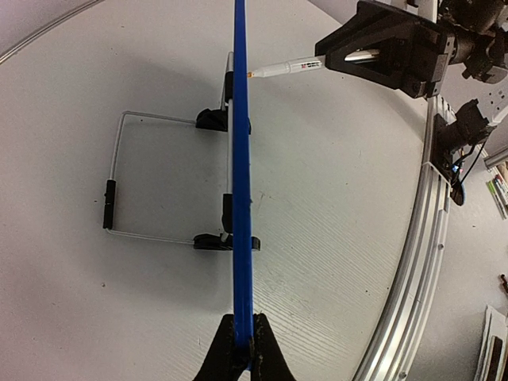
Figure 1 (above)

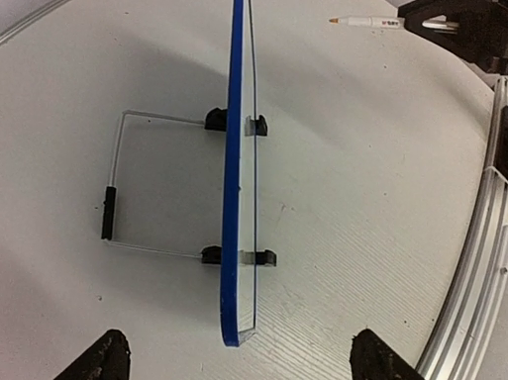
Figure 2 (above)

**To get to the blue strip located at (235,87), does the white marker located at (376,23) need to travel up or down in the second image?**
down

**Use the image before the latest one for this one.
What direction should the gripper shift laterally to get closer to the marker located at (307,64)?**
right

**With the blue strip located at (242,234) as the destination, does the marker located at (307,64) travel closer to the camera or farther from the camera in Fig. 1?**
closer

